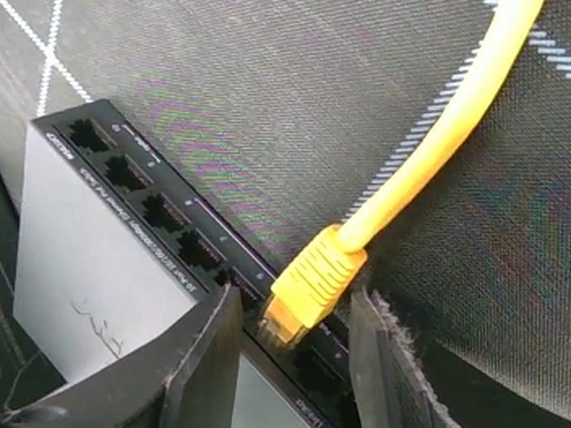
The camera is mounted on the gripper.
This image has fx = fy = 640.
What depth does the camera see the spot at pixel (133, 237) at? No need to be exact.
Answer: 16 cm
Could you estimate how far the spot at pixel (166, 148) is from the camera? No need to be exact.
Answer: 18 cm
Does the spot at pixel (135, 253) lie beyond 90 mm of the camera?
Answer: Yes
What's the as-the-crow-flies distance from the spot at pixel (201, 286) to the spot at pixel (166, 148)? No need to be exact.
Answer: 4 cm
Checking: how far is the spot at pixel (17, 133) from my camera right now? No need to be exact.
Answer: 24 cm
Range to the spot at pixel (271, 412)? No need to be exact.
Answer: 15 cm
